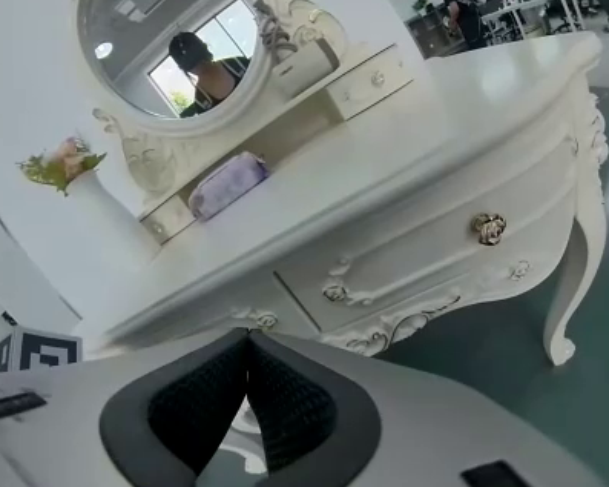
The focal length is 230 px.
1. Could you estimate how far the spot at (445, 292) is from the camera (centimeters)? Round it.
About 26 centimeters from the camera.
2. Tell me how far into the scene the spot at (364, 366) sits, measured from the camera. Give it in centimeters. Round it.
Its depth is about 8 centimeters.
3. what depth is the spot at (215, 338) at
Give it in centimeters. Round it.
Close to 10 centimeters.
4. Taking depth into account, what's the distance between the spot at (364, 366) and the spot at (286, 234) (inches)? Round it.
It comes to 5 inches.
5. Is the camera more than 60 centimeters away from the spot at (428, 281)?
No
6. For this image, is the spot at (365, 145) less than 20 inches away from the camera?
Yes
